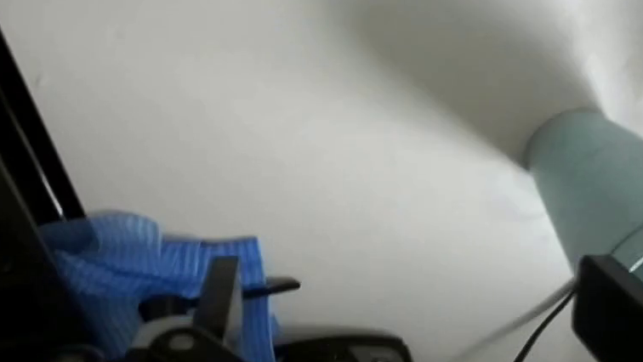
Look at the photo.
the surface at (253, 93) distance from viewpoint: 36.5 cm
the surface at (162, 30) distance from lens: 34.1 cm
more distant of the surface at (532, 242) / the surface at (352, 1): the surface at (532, 242)
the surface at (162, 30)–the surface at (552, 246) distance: 29.8 cm
